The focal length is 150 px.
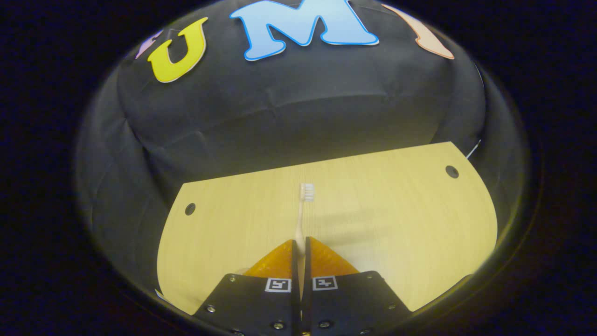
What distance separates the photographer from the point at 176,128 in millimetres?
415

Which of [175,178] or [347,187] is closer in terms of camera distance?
[347,187]

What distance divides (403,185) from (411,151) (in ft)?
0.536

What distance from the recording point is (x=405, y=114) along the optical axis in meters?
0.302

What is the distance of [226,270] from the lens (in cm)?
24.6

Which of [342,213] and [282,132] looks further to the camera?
[282,132]

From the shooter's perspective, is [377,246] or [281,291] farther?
[377,246]

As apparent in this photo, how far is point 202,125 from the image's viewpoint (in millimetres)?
408

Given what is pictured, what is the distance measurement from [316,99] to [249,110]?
18.2cm

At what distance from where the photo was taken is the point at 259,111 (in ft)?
1.200

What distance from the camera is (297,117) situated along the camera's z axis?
0.369 meters

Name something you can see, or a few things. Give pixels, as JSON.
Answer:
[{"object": "toothbrush", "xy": [302, 210]}]

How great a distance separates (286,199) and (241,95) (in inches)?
13.14

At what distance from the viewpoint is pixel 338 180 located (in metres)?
0.381

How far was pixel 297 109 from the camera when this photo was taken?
1.156 feet

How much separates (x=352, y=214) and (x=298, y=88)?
1.160ft

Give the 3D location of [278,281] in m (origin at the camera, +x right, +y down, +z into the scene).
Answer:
(-0.009, 0.065, 0.071)

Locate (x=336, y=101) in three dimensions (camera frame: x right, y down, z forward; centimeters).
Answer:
(10.2, -22.7, 32.1)
